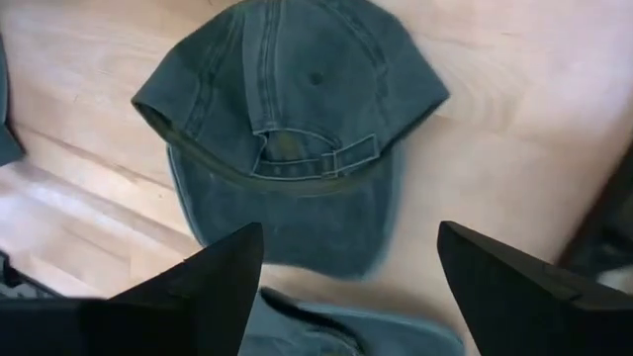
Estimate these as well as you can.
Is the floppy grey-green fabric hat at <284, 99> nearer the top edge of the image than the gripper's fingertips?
Yes
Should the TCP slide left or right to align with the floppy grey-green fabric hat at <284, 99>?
Left
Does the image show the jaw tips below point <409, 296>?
No
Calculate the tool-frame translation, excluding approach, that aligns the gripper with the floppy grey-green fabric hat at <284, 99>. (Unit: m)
0.035 m left, 0.029 m up
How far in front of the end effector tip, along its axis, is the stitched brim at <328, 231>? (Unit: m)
~0.138 m
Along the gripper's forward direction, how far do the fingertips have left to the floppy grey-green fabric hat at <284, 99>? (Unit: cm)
~14.2 cm
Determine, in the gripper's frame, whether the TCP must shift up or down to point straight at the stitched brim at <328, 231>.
Down
